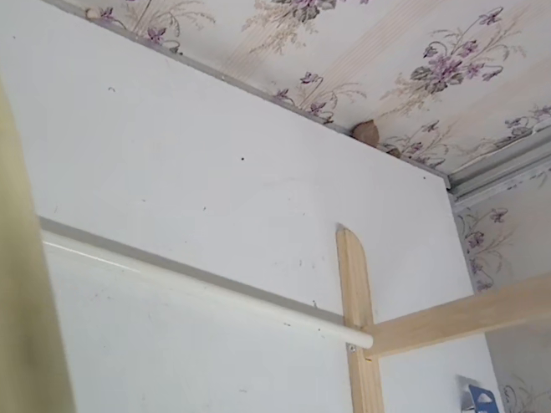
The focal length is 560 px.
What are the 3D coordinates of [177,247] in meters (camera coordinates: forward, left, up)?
(0.470, 0.086, -0.031)

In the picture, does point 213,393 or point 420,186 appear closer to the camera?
point 213,393

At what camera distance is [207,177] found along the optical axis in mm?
522

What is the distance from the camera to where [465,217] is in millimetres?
908

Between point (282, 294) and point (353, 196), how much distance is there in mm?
181

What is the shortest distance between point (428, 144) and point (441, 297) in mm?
214

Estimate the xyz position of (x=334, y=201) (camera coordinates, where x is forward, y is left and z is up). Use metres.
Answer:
(0.641, -0.059, 0.006)

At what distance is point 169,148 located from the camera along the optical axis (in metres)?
0.503

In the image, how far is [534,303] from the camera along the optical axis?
1.501ft

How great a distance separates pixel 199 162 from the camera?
523 mm

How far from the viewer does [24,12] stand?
1.467 ft

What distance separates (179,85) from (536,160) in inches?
21.08

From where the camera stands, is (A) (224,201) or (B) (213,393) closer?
(B) (213,393)

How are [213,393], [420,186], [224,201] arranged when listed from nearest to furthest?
[213,393] < [224,201] < [420,186]

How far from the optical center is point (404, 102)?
732 mm

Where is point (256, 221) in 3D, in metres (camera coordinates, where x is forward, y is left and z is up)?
(0.546, 0.023, -0.012)

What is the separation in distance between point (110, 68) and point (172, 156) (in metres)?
0.093

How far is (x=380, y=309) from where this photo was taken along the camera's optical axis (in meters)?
0.627

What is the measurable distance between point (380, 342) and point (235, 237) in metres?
0.166

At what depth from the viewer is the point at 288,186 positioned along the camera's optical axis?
59.8 centimetres

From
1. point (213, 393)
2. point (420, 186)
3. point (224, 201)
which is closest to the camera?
point (213, 393)

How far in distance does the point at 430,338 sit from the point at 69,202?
325 millimetres
